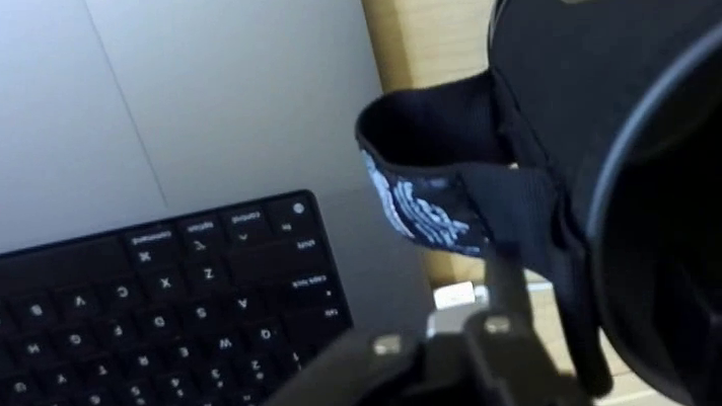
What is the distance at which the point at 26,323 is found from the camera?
0.343 meters

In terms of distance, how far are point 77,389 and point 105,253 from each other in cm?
7.4

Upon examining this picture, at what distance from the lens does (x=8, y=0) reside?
28.8 cm

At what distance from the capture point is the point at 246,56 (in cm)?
29.3

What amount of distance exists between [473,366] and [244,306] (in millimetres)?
234

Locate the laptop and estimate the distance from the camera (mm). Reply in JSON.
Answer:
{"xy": [233, 66], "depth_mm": 295}

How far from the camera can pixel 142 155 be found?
31.0 cm

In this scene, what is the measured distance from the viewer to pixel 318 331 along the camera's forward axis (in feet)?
1.132

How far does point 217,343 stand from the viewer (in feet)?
1.140

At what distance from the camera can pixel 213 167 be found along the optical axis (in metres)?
0.311

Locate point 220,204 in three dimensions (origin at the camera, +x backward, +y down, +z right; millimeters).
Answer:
(-318, 0, -57)

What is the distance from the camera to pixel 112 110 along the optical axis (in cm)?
30.3

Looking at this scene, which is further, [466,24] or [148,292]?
[148,292]

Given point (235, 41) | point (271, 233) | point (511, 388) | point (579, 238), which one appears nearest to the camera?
point (511, 388)

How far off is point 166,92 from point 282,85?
0.144 feet

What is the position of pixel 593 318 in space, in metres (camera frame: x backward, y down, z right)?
(-0.152, 0.024, 0.049)

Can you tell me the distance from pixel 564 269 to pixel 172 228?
21.0 centimetres

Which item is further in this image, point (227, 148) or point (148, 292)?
point (148, 292)
